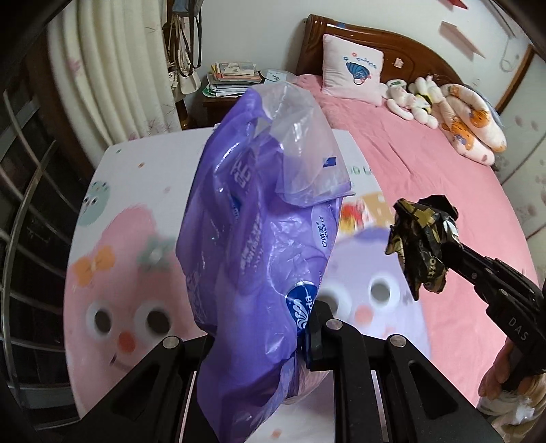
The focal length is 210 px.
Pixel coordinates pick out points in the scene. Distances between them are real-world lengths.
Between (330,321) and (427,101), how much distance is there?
1.744 metres

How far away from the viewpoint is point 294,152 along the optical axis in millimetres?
73

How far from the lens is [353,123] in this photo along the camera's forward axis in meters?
0.800

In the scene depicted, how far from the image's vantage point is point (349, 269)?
0.292m

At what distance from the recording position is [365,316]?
0.260 metres

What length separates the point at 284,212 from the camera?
72 mm

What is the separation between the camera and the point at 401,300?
278 millimetres

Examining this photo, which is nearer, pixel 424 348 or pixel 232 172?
pixel 232 172

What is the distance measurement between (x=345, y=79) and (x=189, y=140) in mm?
930

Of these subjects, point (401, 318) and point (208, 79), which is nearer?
point (401, 318)

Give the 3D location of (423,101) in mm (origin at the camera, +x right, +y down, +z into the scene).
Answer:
(1021, -935, 1013)

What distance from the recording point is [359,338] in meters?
0.068

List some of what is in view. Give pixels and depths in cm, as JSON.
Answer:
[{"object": "crumpled purple plastic wrapper", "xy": [265, 217], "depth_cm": 6.8}, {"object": "cartoon-printed mat", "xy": [142, 178], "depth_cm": 32.4}]

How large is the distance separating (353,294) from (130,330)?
0.309m

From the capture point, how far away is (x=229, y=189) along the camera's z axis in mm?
73

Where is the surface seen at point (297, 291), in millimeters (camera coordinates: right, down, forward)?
(6, 21, 72)

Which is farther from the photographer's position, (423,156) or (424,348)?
(423,156)

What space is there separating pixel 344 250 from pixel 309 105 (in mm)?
254
